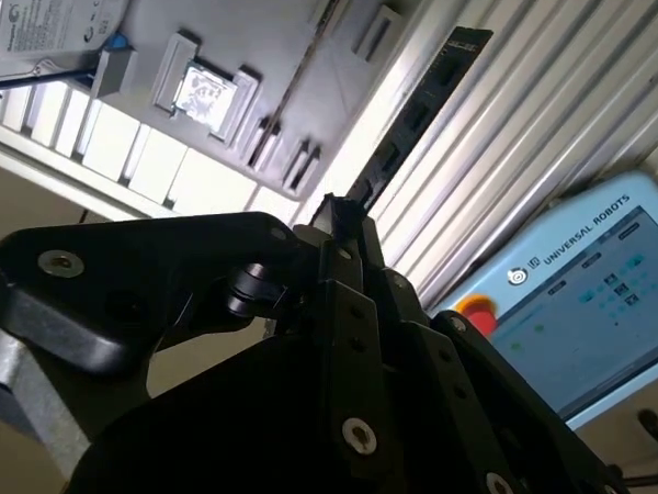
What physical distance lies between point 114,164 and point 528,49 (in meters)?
0.332

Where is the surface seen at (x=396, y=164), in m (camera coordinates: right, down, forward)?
(0.023, -0.028, 0.148)

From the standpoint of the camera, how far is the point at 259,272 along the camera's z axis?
4.06 inches

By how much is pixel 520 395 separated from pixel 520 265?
29.4 cm

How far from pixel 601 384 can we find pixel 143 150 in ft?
1.581

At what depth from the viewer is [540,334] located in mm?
404

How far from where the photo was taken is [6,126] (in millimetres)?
340

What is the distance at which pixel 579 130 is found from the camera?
1.124 feet

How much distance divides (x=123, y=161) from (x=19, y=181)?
94 millimetres

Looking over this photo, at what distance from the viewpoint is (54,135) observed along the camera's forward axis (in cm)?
34.4

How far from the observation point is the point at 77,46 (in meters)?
0.258

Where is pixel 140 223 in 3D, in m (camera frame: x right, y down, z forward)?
(-0.038, -0.005, 0.088)

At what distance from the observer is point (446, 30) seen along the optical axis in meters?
0.308

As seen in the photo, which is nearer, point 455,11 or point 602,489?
point 602,489

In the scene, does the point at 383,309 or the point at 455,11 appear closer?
the point at 383,309

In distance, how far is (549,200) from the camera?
0.371m

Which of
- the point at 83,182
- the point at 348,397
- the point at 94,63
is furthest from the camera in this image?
the point at 83,182

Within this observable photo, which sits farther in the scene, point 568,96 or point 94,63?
point 568,96

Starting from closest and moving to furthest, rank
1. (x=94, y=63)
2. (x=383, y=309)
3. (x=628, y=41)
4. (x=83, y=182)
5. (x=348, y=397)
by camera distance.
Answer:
1. (x=348, y=397)
2. (x=383, y=309)
3. (x=94, y=63)
4. (x=628, y=41)
5. (x=83, y=182)

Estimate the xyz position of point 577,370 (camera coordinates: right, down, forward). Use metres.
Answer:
(0.246, 0.122, 0.423)

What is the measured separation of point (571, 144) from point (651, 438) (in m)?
1.935

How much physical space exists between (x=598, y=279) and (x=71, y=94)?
45.7 cm

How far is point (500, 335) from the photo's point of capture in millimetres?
403
